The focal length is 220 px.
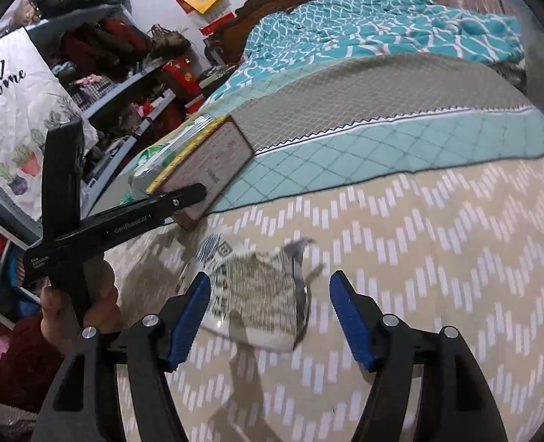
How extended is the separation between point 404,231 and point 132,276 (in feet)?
0.887

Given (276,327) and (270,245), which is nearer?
(276,327)

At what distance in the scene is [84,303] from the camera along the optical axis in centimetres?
12.5

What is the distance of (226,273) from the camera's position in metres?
0.149

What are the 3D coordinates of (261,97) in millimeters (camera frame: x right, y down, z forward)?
(-20, -251, 407)

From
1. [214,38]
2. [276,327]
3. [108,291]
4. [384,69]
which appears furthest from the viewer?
[214,38]

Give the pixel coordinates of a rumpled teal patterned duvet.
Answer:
[379, 21]

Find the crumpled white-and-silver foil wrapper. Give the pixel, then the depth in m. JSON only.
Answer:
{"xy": [254, 298], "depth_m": 0.133}

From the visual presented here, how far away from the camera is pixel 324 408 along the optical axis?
0.080m

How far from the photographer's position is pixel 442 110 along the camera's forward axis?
165mm

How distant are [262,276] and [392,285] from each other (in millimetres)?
79

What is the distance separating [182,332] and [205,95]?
2102 millimetres

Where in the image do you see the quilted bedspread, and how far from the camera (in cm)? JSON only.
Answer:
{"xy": [433, 243], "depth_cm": 10.5}

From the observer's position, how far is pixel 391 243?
11.9cm

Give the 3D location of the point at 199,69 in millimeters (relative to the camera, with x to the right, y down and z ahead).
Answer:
(-726, -1529, 1813)

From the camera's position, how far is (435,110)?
169 millimetres

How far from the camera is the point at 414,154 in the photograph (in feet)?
0.494

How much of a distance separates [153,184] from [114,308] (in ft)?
0.389

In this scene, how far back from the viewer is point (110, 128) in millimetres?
1125

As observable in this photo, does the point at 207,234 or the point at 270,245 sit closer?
the point at 270,245
